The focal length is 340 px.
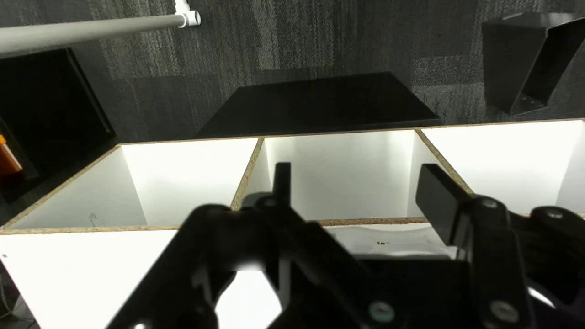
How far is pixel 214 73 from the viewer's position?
1117mm

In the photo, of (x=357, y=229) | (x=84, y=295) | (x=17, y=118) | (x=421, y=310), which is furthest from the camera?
(x=17, y=118)

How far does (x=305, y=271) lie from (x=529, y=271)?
8.4cm

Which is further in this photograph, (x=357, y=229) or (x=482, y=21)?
(x=482, y=21)

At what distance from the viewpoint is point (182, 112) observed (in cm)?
118.9

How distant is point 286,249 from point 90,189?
608 millimetres

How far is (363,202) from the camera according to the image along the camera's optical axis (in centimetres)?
71.1

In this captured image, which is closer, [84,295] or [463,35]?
[84,295]

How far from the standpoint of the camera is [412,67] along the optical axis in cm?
106.9

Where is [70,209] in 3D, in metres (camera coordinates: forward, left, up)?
(0.539, 0.358, -0.069)

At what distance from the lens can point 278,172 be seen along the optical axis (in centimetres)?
15.4

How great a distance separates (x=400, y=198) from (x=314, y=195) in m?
0.179

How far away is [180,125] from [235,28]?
40.0cm

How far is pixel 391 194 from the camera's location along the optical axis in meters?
0.699

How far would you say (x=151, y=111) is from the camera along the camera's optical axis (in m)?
1.195

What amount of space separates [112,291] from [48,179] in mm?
710

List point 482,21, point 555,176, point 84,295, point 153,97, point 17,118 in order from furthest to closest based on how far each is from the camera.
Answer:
point 153,97 > point 482,21 > point 17,118 > point 555,176 > point 84,295

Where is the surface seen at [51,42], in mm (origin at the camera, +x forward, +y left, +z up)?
(556, 401, 205)

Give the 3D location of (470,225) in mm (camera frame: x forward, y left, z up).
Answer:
(101, -54, -18)

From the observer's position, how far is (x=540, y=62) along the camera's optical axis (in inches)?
36.76

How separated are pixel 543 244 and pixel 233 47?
108.2cm

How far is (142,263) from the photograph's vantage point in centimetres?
42.3
